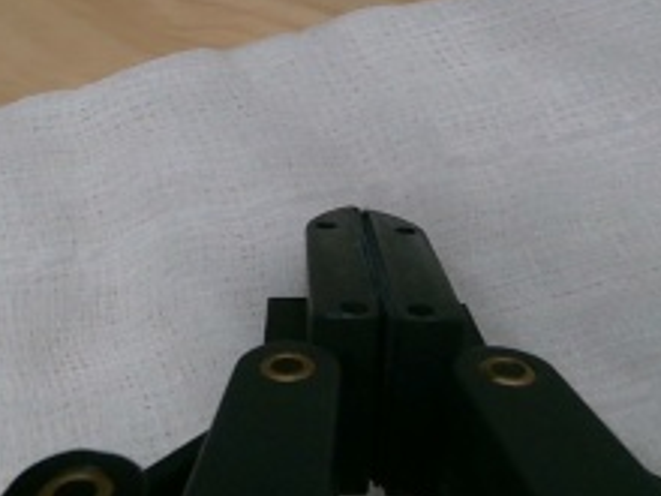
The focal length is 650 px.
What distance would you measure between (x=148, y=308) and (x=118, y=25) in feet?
0.260

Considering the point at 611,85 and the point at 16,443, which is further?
the point at 611,85

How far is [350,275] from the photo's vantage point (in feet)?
0.290

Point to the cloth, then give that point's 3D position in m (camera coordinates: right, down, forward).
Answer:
[599,139], at (0.059, -0.024, 0.145)

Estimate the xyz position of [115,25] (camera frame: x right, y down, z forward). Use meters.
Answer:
(-0.056, -0.058, 0.167)

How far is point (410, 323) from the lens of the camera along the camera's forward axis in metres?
0.076

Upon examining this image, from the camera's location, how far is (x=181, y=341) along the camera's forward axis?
122mm

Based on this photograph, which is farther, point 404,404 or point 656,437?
point 656,437

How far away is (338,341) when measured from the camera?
7.9 cm

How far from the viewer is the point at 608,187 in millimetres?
140

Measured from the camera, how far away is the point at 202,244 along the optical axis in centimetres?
13.6

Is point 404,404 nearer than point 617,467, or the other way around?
point 617,467

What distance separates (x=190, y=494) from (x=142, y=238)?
9.5 centimetres

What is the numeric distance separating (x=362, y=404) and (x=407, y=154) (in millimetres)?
79

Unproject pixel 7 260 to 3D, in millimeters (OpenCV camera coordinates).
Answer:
(-70, 3, 138)

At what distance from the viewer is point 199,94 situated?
0.505ft

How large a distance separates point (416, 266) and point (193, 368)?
51 millimetres

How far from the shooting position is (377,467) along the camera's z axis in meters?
0.084
